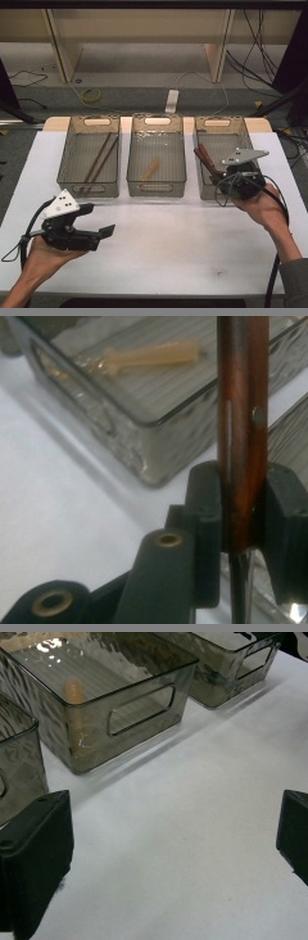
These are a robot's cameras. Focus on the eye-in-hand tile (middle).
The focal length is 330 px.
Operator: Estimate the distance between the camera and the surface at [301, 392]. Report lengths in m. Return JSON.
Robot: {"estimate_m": 0.275}
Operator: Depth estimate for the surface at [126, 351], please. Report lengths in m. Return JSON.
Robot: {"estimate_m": 0.302}
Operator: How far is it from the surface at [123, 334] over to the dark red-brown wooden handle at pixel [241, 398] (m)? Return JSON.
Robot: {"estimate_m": 0.262}
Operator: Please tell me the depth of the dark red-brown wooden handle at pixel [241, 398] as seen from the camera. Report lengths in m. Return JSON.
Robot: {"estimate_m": 0.080}
